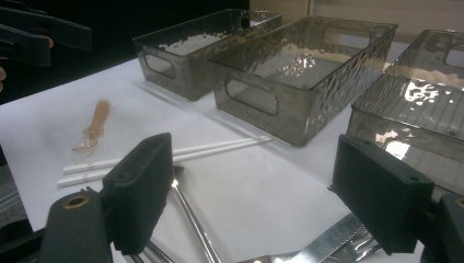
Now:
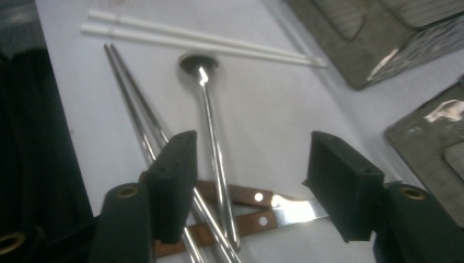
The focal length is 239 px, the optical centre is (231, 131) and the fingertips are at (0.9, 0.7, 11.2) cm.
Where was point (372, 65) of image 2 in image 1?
[302, 125]
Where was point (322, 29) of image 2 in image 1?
[256, 116]
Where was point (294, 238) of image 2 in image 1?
out of view
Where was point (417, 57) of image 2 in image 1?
[329, 109]
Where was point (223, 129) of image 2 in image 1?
[205, 219]
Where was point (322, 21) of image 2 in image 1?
[253, 111]
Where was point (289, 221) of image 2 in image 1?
out of view
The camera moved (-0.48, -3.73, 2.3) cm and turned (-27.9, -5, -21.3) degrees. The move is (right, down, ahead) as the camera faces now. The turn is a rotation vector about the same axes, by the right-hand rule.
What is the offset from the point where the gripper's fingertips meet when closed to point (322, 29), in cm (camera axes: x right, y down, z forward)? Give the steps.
Same point in image 1: (256, 116)
Lens distortion: small
Corrected for the turn = (256, 116) rotated by (27.9, 5, 21.3) degrees = (312, 4)
Shift in y = 4 - 29 = -25 px
Pixels from centre = 4 - 131 = -127 px
Depth = (focal length * move down - pixels from centre * move ahead) / shift = (239 * (-3.73) - (-127) * 2.3) / (-25) = (-891.47 - (-292.1)) / (-25) = -599.37 / (-25) = 24.0 cm
Right of the camera ~ 9.2 cm
Down from the camera ~ -10.4 cm
From the fingertips = (right, down, depth) - fingertips = (9.2, -10.4, 24.0) - (0.9, 0.7, 11.2) = (8.3, -11.1, 12.8) cm
Between the fingers? no
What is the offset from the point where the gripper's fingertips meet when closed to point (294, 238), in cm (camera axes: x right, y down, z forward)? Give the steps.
Same point in image 1: out of view, so can't triangulate
Estimated depth ~ 17.3 cm
Right of the camera = (x - centre x) * depth / focal length = (294 - 231) * 17.3 / 239 = 4.6 cm
Down from the camera = (y - centre y) * depth / focal length = (238 - 131) * 17.3 / 239 = 7.7 cm
From the fingertips = (right, down, depth) - fingertips = (4.6, 7.7, 17.3) - (0.9, 0.7, 11.2) = (3.7, 7.0, 6.1) cm
Between the fingers? no
